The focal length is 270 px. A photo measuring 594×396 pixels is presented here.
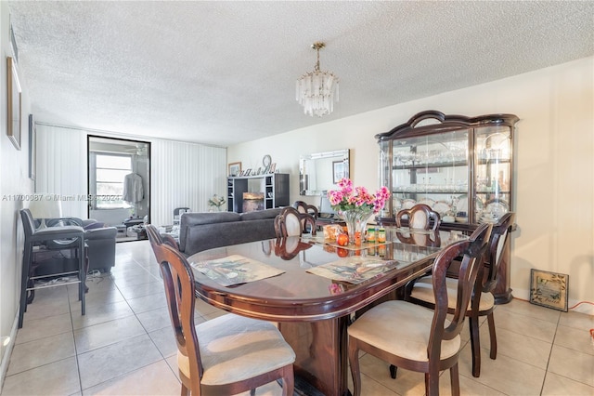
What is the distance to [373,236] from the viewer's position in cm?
214

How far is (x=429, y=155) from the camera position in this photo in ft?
11.9

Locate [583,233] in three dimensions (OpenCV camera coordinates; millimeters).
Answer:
(2865, 357, 2705)

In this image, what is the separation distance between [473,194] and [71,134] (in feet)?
23.6

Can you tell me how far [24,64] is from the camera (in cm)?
278

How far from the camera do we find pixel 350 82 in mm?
3258

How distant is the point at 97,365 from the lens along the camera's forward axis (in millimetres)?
1867

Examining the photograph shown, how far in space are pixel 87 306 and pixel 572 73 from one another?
5508 millimetres

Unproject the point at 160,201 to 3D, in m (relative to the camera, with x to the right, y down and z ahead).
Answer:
(-3.42, 0.08, 6.75)

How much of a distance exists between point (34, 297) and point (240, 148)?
5.17 m

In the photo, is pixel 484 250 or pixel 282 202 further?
pixel 282 202

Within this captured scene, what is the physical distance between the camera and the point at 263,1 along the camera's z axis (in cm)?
187

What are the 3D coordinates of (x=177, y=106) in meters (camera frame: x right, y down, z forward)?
(-1.83, -1.40, 4.15)

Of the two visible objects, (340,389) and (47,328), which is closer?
(340,389)

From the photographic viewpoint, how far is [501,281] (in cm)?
294

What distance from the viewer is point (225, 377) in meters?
1.04

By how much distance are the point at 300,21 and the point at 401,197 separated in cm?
265

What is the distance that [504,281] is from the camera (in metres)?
2.93

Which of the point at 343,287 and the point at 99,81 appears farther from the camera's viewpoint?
the point at 99,81

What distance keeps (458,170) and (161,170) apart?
6.38 metres

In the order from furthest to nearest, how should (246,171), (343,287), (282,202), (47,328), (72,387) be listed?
(246,171) > (282,202) > (47,328) > (72,387) > (343,287)

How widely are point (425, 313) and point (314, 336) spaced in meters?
0.63

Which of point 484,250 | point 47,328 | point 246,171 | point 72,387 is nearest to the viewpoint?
point 484,250
